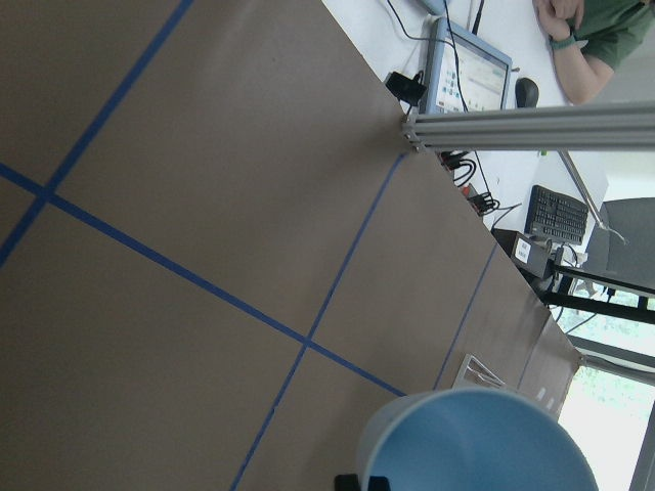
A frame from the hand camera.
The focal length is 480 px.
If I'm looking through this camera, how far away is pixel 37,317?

45.4cm

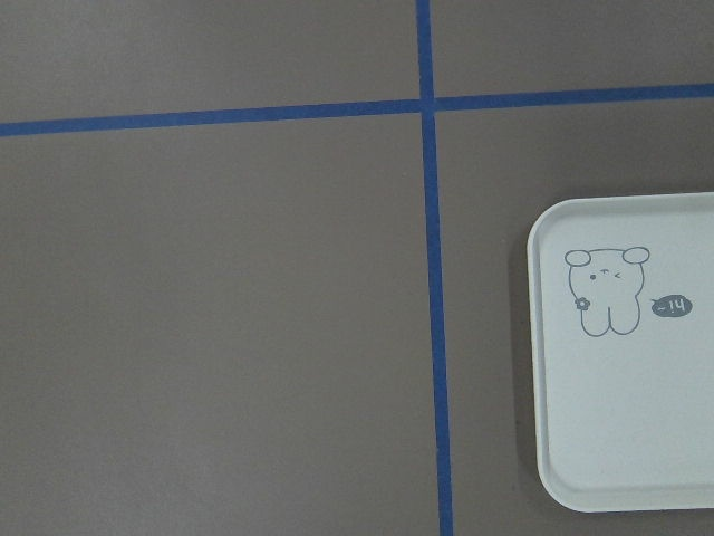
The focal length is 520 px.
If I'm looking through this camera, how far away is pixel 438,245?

37.4cm

